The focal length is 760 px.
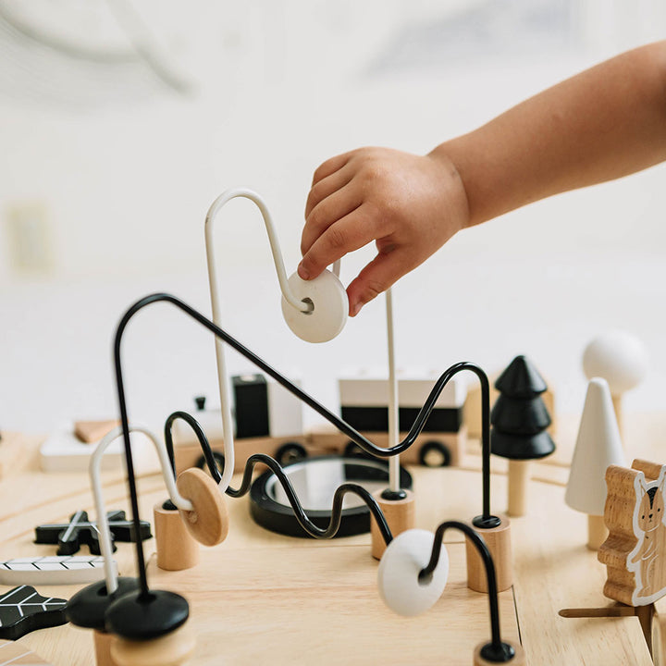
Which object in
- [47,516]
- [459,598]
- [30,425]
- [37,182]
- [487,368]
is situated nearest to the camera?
[459,598]

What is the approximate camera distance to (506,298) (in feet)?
5.19

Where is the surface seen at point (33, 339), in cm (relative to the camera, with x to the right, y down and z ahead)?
(-63, 1, 159)

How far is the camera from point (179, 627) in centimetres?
29

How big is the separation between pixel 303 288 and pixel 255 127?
1221 millimetres

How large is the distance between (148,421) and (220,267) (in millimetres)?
472

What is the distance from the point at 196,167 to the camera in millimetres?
1585

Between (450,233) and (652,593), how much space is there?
0.23m

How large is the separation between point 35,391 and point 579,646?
1.29m

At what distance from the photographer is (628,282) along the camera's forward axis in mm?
1577

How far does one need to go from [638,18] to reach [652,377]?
27.5 inches

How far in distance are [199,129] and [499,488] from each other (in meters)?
1.18

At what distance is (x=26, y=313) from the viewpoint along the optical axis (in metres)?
1.63

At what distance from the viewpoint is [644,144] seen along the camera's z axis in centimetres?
44

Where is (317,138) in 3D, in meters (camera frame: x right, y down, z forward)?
(-0.03, -0.40, 1.55)

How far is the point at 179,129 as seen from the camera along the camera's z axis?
1.58 m

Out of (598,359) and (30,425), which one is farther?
(30,425)

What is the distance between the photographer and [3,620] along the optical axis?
43cm

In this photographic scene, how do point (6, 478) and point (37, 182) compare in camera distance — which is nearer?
point (6, 478)

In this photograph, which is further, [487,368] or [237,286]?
[237,286]

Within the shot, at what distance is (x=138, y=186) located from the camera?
1623 mm

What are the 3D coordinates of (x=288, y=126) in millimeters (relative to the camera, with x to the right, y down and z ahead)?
(-92, -422, 1547)

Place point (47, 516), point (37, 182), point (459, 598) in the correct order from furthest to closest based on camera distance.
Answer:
point (37, 182), point (47, 516), point (459, 598)
